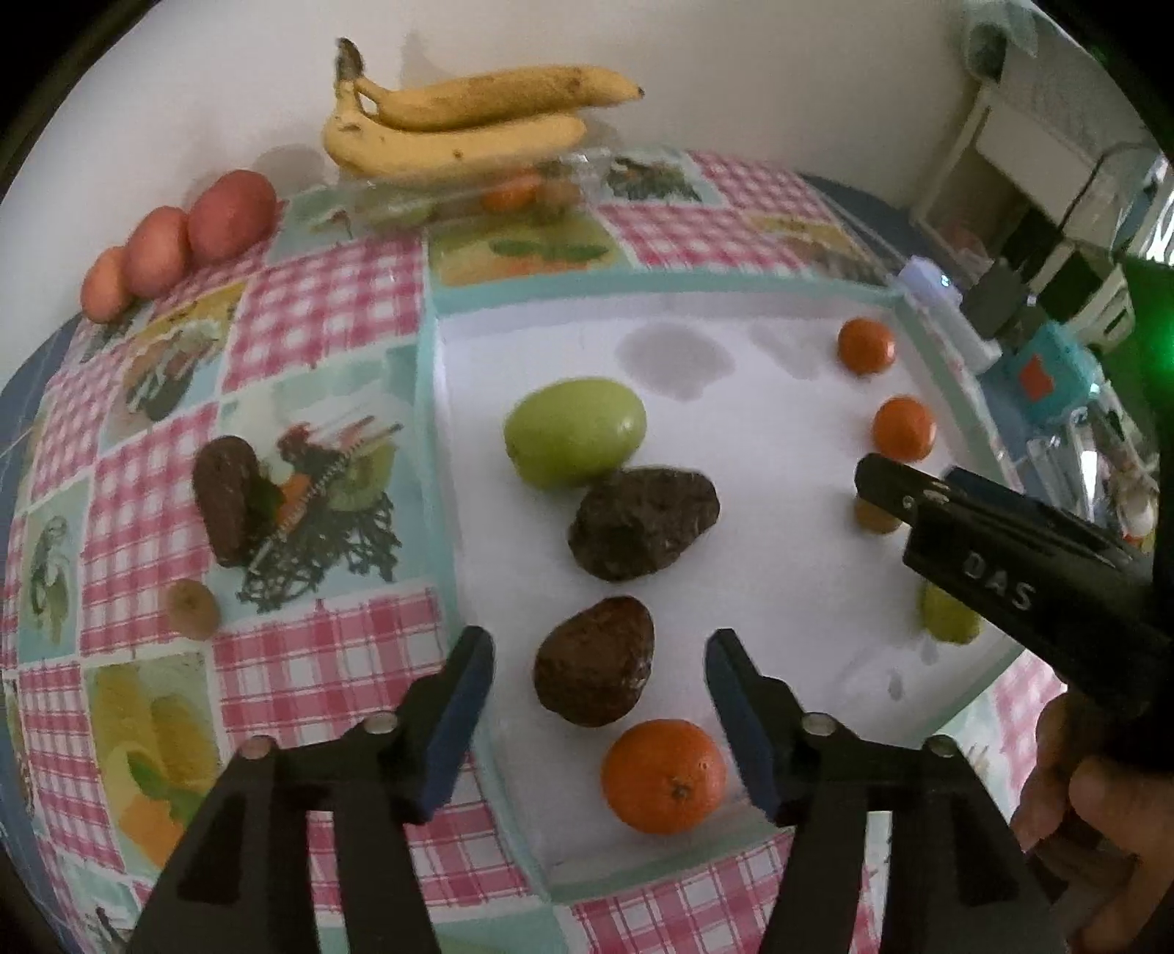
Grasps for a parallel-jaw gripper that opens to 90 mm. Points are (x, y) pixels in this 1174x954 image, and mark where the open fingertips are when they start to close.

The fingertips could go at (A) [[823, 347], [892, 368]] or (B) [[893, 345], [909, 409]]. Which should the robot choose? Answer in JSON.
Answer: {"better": "A", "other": "misses"}

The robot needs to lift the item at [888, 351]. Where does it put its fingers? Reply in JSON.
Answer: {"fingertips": [[822, 322], [894, 390]]}

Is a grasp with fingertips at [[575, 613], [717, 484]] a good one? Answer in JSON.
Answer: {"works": false, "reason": "blocked"}

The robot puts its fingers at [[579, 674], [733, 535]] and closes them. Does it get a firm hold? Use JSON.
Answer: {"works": false, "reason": "slips"}

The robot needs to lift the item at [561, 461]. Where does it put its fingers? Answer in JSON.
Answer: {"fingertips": [[523, 542], [671, 446]]}

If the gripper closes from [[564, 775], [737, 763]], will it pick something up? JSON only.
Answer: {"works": true}

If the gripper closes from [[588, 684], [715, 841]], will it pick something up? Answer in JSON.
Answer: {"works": false, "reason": "blocked"}

